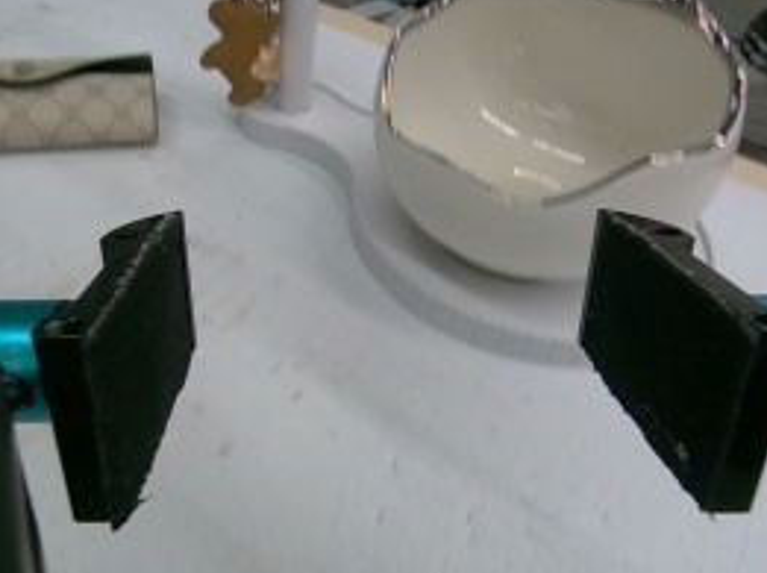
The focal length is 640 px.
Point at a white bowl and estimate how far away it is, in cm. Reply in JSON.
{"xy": [559, 104], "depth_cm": 28.7}
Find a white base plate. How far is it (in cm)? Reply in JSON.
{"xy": [509, 315], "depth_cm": 24.8}
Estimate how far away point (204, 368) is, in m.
0.231
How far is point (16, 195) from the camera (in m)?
0.293
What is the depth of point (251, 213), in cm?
29.9
